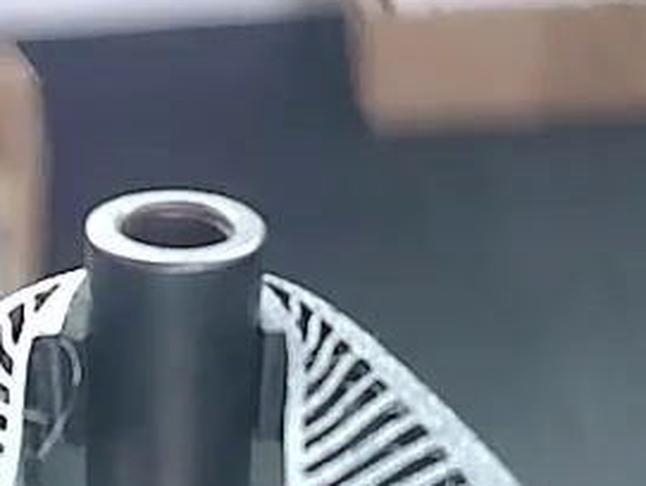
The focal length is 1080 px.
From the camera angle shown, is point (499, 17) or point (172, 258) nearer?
point (172, 258)

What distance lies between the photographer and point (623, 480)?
0.27m

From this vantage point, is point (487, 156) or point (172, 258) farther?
point (487, 156)

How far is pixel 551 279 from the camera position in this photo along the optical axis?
0.32 m

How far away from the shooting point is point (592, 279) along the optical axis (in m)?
0.32

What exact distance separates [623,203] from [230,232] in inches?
9.61

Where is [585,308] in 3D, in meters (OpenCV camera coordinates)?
(0.072, 0.017, 0.314)

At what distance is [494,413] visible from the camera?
288mm

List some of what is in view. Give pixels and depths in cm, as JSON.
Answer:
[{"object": "black sleeve", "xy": [170, 365], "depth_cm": 11.9}]

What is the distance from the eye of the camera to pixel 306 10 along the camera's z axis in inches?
18.04

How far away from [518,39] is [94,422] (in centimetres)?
29.5

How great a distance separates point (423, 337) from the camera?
0.31 meters

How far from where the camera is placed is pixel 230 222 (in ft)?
0.41

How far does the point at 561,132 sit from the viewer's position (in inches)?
14.87

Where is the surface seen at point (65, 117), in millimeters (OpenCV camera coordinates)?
(-97, -47, 401)

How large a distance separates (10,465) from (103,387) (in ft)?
0.08

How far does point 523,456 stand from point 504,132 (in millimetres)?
136
